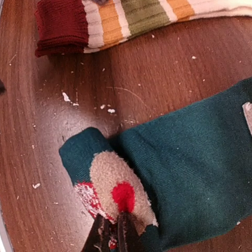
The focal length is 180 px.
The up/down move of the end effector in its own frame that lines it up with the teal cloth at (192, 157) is three centimetres up.
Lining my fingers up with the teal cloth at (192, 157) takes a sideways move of five centimetres right.
